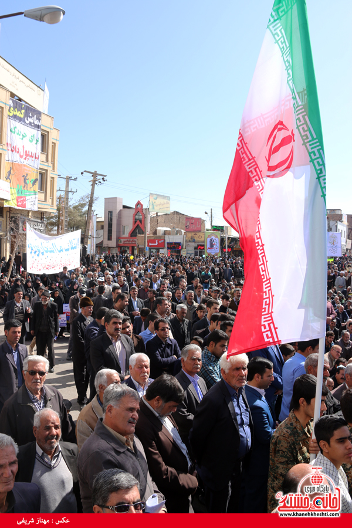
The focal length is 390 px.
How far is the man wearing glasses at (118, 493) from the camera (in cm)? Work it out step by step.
Edge pixels: (92, 501), (145, 501)
Real span ≈ 27.8 cm
Apparent span = 145 - 92 = 53 px
Distance = focal length · real span / apparent span = 390 · 27.8 / 53 = 204.6 cm
